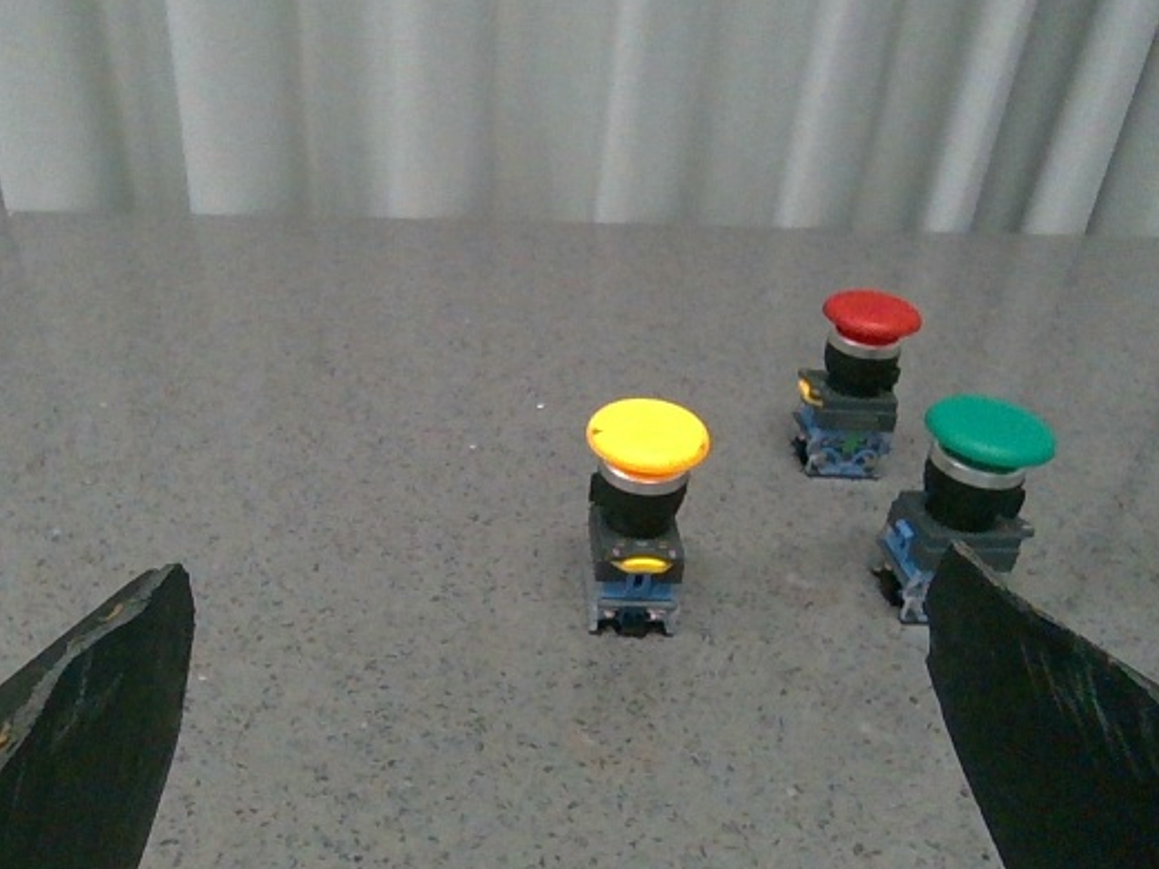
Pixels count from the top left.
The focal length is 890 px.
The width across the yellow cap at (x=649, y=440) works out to 4 cm.
